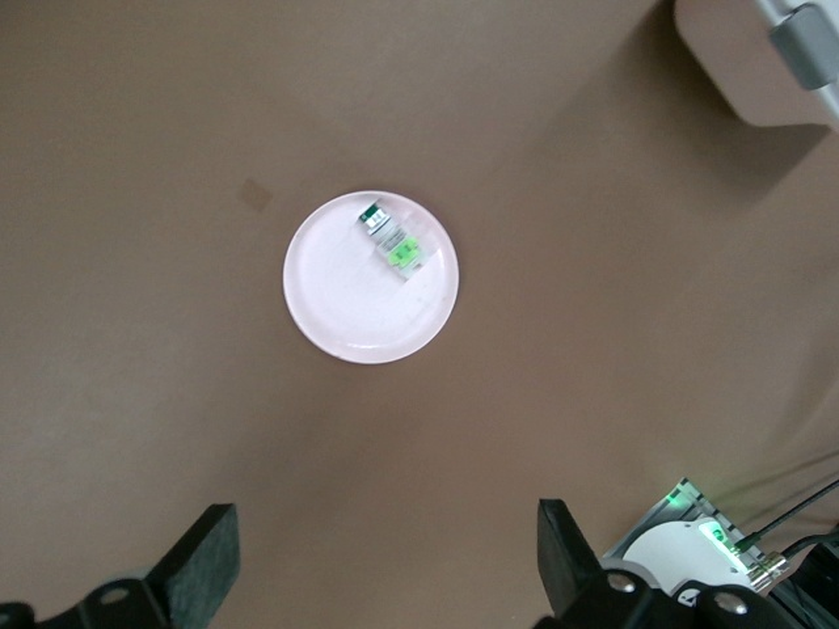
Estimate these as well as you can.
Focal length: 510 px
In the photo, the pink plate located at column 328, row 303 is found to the left of the gripper.
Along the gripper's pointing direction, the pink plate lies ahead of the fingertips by 393 millimeters.
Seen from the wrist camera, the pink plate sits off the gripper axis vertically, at 46 millimeters up.
